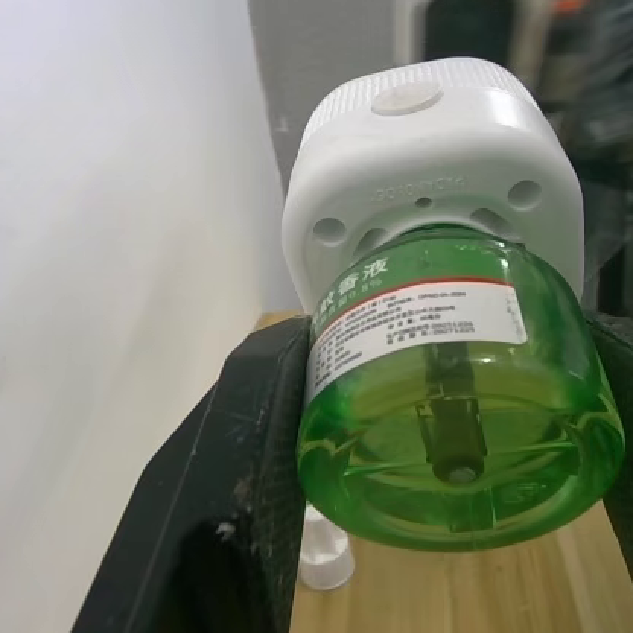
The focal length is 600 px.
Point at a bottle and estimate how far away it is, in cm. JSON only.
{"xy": [457, 402], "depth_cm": 6.7}
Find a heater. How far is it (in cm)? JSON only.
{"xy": [435, 169], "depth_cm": 9.3}
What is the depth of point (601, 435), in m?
0.070
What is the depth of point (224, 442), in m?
0.063
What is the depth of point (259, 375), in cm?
7.2
